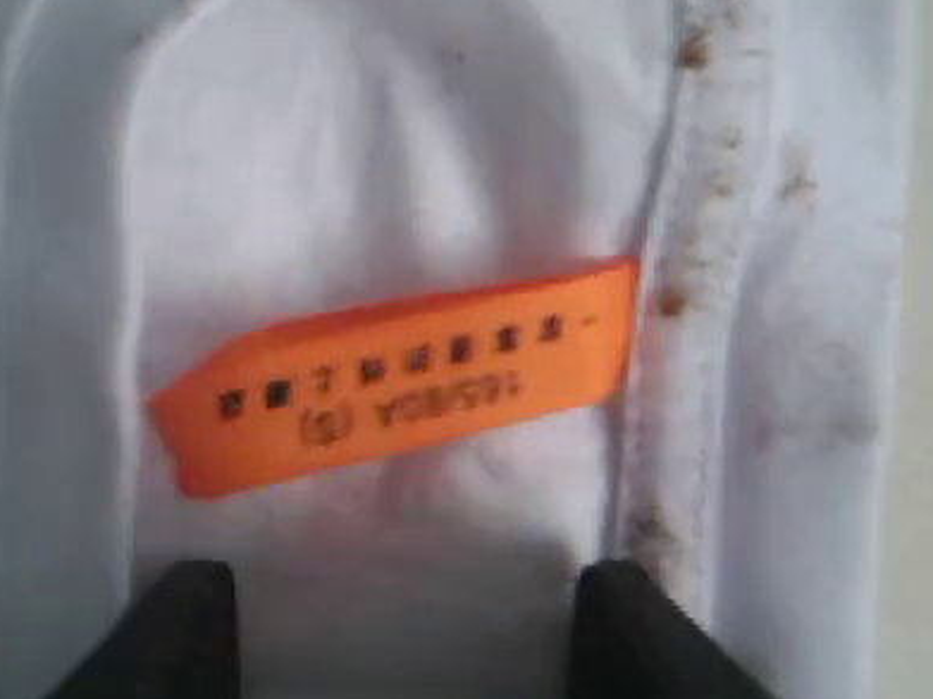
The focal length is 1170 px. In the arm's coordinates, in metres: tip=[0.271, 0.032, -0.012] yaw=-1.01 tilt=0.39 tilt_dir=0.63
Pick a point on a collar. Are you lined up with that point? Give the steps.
Collar: pixel (702, 227)
Spot straight below the gripper: (414, 646)
Error right in the image ≈ 0.029 m
Error up in the image ≈ 0.044 m
Image right, in the arm's axes = (cos(yaw), sin(yaw)) = (cos(-1.01), sin(-1.01)) = (0.532, -0.847)
Image up, in the arm's axes = (-sin(yaw), cos(yaw)) = (0.847, 0.532)
Move = error right · image right + error up · image up = 0.029 · (0.532, -0.847) + 0.044 · (0.847, 0.532) = (0.053, -0.001) m
Target = tip + move = (0.271, 0.032) + (0.053, -0.001) = (0.324, 0.031) m
Length of the move = √(0.053² + (-0.001)²) = 0.053 m
Lined up (within 0.02 m)? 0.053 ≥ 0.02, so no
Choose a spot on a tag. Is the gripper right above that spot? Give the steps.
Tag: pixel (392, 375)
Spot straight below the gripper: (414, 646)
Error right in the image ≈ -0.003 m
Error up in the image ≈ 0.028 m
Image right, in the arm's axes = (cos(yaw), sin(yaw)) = (cos(-1.01), sin(-1.01)) = (0.532, -0.847)
Image up, in the arm's axes = (-sin(yaw), cos(yaw)) = (0.847, 0.532)
Move = error right · image right + error up · image up = -0.003 · (0.532, -0.847) + 0.028 · (0.847, 0.532) = (0.022, 0.017) m
Target = tip + move = (0.271, 0.032) + (0.022, 0.017) = (0.293, 0.049) m
Length of the move = √(0.022² + 0.017²) = 0.028 m
Lined up (within 0.02 m)? 0.028 ≥ 0.02, so no
